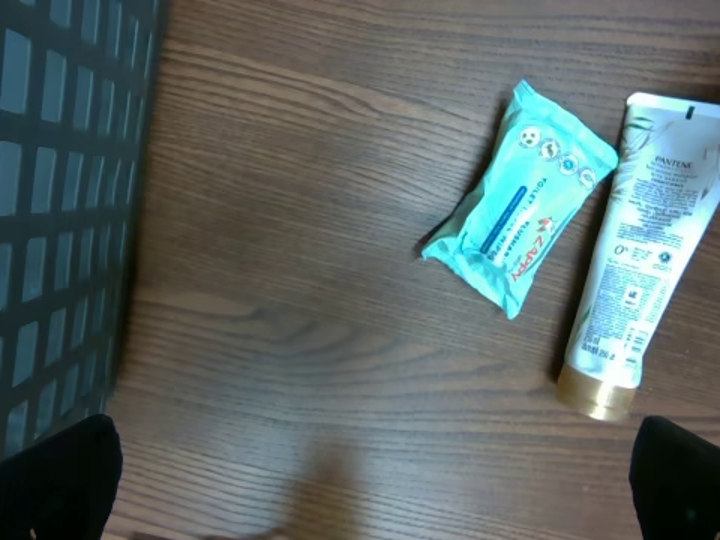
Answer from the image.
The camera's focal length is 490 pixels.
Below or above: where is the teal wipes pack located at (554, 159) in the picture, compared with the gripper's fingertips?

Above

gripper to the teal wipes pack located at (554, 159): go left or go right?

right

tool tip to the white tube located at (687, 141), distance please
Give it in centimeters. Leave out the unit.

32.2

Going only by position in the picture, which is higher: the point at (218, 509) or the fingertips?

The fingertips

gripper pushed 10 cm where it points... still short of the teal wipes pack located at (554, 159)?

Yes

